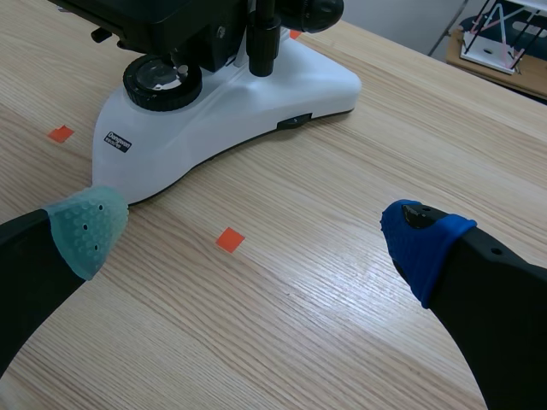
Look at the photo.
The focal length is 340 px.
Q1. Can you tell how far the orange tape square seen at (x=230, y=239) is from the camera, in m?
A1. 0.30 meters.

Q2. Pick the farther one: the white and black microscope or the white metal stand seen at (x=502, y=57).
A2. The white metal stand.

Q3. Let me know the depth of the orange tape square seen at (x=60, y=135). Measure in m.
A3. 0.34 meters.

